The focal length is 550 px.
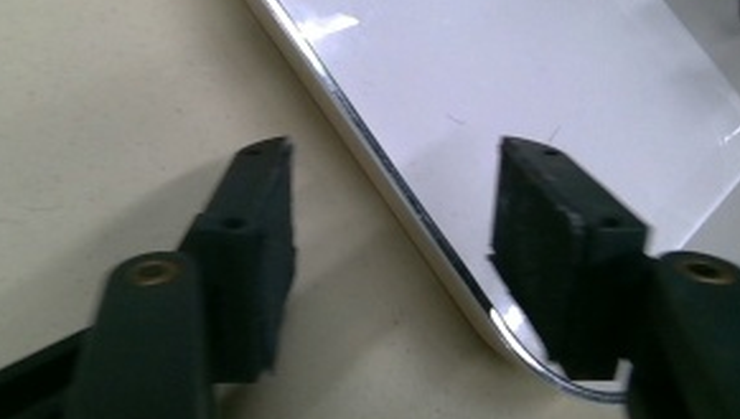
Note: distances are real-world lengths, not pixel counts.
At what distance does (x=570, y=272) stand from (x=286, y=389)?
0.184 feet

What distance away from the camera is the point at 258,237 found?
0.073 meters

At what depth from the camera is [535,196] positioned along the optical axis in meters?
0.082

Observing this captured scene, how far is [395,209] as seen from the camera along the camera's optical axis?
0.119 meters

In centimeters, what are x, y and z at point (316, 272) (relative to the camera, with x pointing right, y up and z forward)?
(-1.1, -1.3, 11.1)

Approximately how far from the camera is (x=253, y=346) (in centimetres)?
7.6

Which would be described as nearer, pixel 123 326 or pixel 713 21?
pixel 123 326

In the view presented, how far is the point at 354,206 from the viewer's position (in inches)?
4.69

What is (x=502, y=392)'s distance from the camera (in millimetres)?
119

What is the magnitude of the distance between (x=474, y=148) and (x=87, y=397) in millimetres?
105

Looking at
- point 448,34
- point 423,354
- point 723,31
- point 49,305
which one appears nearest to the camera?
point 49,305

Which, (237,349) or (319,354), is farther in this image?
(319,354)

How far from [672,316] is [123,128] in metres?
0.096

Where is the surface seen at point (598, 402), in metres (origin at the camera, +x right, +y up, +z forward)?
(0.051, -0.043, 0.127)

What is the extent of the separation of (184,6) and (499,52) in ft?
0.268

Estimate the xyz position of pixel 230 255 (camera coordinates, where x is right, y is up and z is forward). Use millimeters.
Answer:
(-18, -6, 72)

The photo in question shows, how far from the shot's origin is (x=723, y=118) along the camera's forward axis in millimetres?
180

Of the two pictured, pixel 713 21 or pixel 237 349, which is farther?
pixel 713 21

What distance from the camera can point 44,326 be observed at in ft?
0.295

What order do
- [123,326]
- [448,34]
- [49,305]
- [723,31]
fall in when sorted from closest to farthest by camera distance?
[123,326] < [49,305] < [448,34] < [723,31]

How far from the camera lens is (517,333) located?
11.7cm

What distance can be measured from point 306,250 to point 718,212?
4.96 inches

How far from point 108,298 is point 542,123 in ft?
0.379
